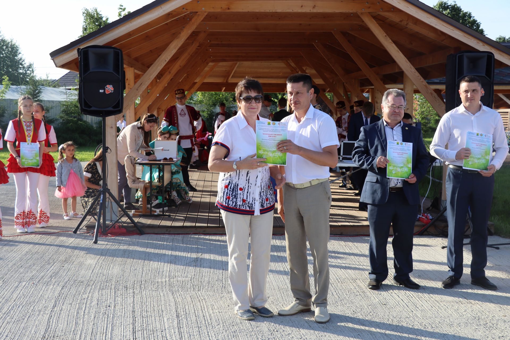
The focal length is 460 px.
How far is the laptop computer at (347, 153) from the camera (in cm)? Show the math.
Endpoints: (348, 141), (344, 161)
Physical span ~ 34.9 cm
Span in pixels = sqrt((348 - 344)**2 + (161 - 141)**2) = 20 px
Depth = focal length * physical span / span in pixels = 460 * 34.9 / 20 = 802.7 cm
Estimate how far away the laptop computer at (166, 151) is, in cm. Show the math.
Endpoints: (153, 149), (177, 149)
Physical span ~ 36.0 cm
Span in pixels = 177 - 153 = 24 px
Depth = focal length * physical span / span in pixels = 460 * 36.0 / 24 = 690.0 cm
